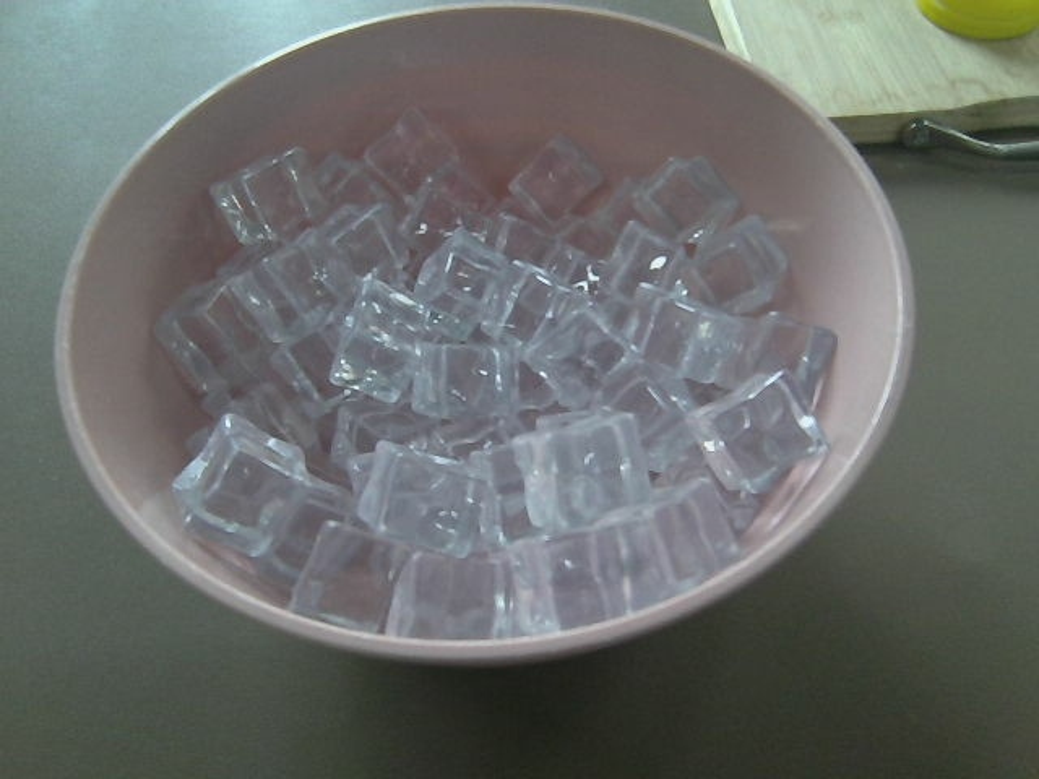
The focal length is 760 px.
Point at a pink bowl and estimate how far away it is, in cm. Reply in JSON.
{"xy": [510, 77], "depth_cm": 24.2}
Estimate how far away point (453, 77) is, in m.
0.241
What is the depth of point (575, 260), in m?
0.245
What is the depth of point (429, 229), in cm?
24.7
